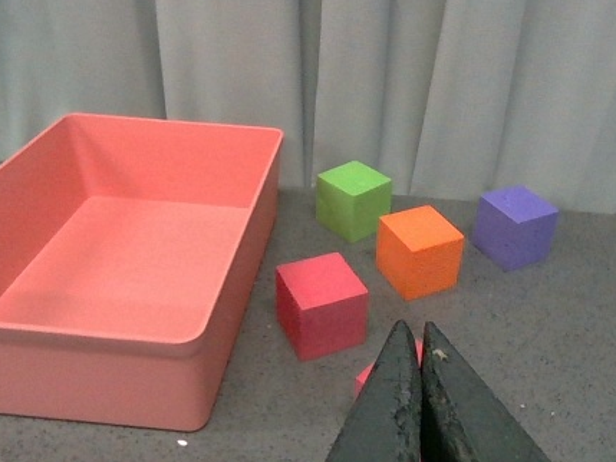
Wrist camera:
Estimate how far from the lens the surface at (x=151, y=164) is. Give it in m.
0.665 m
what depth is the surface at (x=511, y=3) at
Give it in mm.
568 mm
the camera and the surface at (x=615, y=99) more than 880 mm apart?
no
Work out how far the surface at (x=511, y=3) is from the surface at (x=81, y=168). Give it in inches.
19.8 in
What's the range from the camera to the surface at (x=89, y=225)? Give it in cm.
64.5 cm
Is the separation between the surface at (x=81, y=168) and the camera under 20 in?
no
